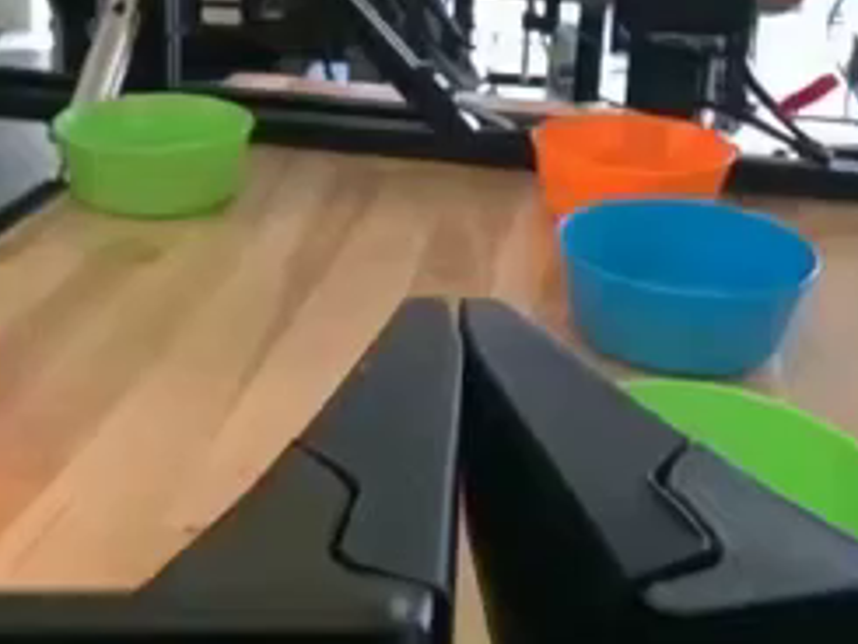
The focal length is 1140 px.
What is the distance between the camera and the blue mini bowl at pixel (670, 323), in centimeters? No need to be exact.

About 49 centimeters.

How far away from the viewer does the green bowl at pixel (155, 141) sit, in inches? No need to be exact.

Roughly 28 inches.

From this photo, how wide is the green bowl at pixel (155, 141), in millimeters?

Something like 105 millimeters.

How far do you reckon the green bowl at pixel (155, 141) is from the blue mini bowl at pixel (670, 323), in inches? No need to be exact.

The distance is about 14 inches.

